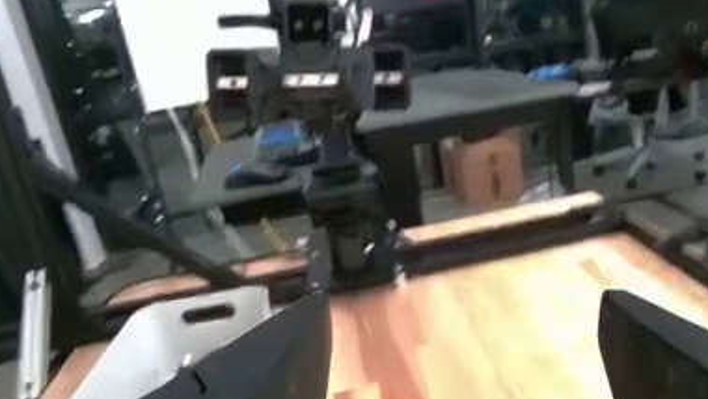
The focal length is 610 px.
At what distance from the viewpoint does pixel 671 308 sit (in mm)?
591

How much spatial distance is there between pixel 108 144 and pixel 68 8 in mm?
771

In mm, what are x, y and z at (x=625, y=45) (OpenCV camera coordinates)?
(1067, -605, 2271)

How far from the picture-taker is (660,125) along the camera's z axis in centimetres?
348.4

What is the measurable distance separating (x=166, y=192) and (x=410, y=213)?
109.18 inches

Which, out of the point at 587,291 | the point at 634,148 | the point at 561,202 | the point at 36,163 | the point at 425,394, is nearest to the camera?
the point at 425,394

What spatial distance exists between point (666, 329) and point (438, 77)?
64.13 inches

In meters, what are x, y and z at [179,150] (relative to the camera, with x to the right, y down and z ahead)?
(-0.989, -0.283, 3.583)

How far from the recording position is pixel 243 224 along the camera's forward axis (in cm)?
115.1

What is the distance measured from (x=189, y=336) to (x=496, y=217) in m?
0.499

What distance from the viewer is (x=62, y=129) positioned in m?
3.332

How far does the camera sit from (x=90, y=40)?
3.427m

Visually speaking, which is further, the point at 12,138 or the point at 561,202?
the point at 561,202

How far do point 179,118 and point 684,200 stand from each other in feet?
9.231

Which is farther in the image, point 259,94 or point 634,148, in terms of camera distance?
point 634,148

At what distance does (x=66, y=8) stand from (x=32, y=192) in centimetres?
306.0

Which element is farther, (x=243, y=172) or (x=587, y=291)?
(x=243, y=172)

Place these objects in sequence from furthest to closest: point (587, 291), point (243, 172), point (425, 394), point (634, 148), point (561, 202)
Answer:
point (634, 148) → point (243, 172) → point (561, 202) → point (587, 291) → point (425, 394)

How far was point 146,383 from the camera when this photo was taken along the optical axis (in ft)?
1.962

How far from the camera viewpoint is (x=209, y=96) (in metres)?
0.594

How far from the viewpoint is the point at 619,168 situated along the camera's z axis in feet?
11.796

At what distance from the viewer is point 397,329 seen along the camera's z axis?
2.170 feet

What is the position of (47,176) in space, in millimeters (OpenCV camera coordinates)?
(-346, -26, 720)
